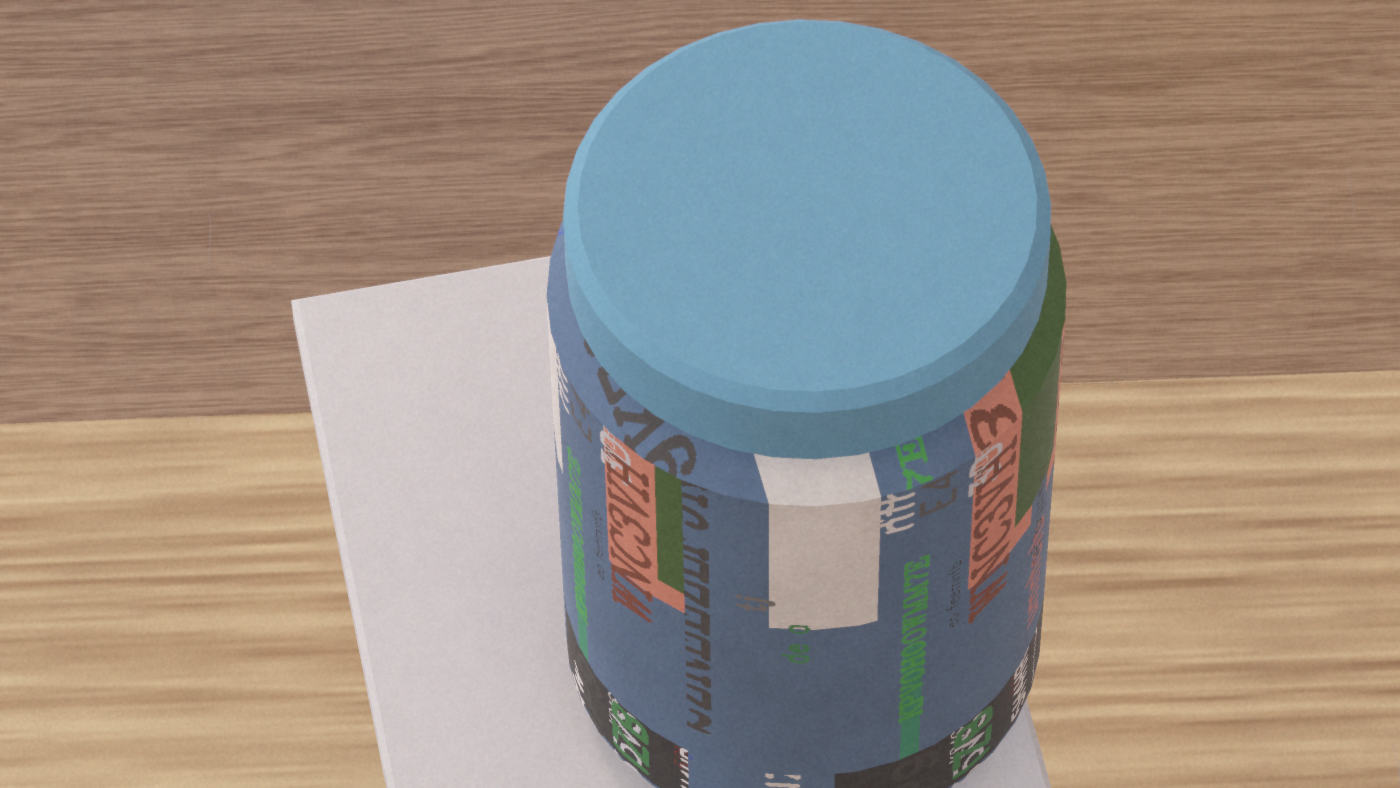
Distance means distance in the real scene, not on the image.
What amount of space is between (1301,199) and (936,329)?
56.68 inches

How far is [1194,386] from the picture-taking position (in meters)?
1.215

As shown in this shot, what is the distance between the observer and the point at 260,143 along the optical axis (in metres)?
2.174

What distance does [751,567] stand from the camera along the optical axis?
2.468 ft

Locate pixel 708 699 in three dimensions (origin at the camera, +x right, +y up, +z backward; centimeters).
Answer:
(0.1, -4.3, -78.5)

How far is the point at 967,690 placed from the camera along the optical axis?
79.3 centimetres

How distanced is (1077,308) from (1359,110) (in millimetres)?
149

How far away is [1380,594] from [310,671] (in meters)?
0.230

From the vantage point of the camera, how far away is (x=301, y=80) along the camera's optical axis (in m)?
2.192

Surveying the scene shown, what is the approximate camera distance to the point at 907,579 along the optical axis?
758mm

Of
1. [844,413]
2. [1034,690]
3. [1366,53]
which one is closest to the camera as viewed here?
[844,413]

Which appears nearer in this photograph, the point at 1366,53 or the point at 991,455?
the point at 991,455

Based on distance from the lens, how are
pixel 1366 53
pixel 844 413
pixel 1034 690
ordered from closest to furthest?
pixel 844 413 → pixel 1034 690 → pixel 1366 53

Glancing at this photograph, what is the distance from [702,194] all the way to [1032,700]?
44.2 cm

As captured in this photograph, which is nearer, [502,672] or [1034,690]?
[502,672]

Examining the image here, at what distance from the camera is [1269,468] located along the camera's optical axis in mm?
1202

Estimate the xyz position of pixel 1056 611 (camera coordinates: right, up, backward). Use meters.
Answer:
(0.076, -0.047, -1.182)

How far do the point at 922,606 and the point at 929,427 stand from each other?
4.0 centimetres

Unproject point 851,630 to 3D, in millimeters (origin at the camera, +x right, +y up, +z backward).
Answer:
(21, -33, -765)

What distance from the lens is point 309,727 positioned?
1.167 meters

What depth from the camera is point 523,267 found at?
875mm

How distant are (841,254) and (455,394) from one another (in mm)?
139

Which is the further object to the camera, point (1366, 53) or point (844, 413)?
point (1366, 53)
